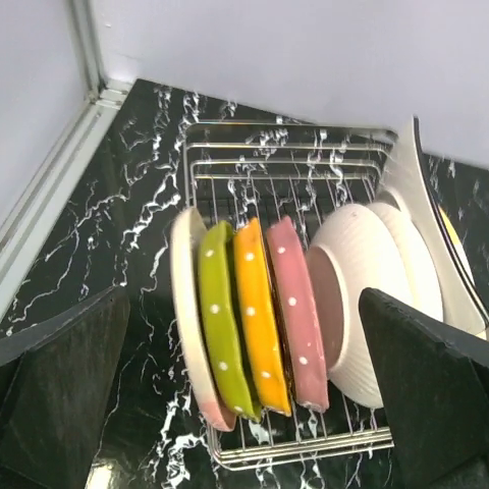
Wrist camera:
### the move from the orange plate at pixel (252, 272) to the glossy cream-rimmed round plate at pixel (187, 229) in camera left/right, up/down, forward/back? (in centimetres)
5.1 centimeters left, then 3.4 centimeters up, then 0.5 centimeters back.

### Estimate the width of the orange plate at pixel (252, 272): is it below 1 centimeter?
No.

